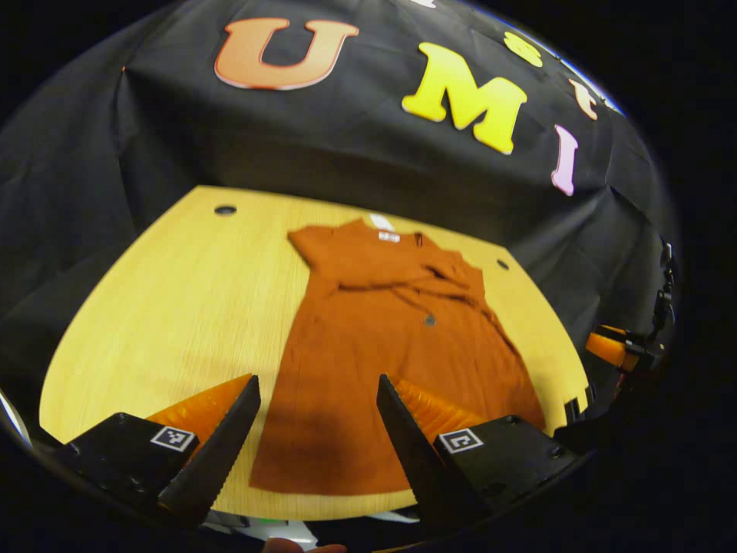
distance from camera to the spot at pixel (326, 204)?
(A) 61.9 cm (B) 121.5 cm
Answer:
A
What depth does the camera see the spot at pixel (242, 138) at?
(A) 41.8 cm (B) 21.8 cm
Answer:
A
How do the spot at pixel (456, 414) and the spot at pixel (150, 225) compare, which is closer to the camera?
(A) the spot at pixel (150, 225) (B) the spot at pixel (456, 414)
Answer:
B
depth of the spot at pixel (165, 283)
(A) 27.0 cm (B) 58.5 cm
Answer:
A
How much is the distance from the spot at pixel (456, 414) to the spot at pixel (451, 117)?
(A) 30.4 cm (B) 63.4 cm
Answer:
B
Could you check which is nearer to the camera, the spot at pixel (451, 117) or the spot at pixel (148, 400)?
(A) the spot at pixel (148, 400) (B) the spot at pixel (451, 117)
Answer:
A
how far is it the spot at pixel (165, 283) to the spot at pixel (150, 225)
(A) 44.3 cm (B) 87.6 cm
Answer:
A
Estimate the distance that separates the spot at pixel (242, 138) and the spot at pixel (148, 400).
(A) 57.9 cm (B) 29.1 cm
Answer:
A
